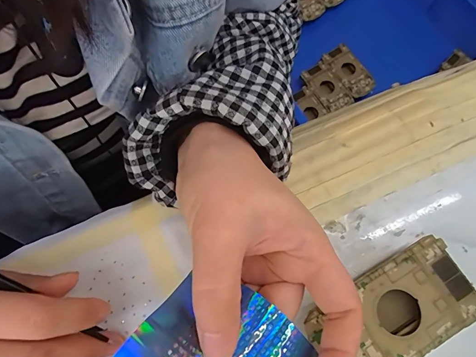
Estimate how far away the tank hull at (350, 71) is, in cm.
56.9
